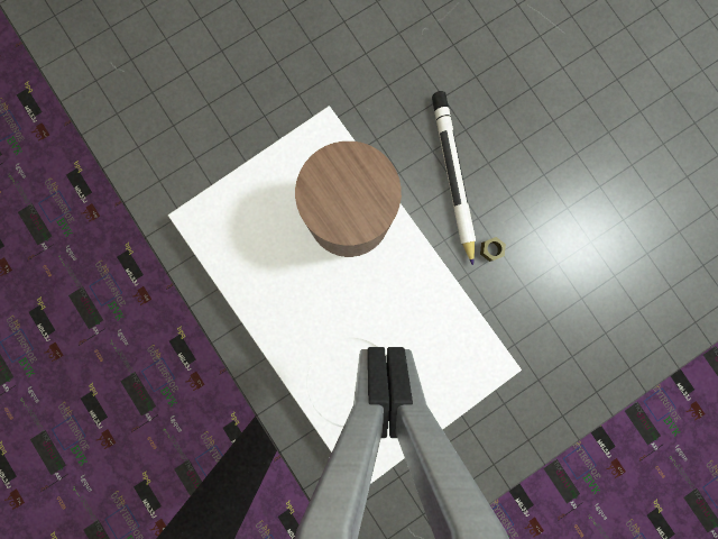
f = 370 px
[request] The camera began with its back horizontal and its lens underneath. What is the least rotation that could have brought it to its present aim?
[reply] 4°.
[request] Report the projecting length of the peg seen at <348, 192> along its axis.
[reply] 0.05 m.
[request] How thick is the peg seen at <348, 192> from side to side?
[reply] 0.05 m.
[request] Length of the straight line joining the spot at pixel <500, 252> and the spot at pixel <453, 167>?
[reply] 0.06 m.
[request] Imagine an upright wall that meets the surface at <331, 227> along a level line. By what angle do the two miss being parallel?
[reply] 90°.
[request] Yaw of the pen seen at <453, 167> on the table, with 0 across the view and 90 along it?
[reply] 80°.
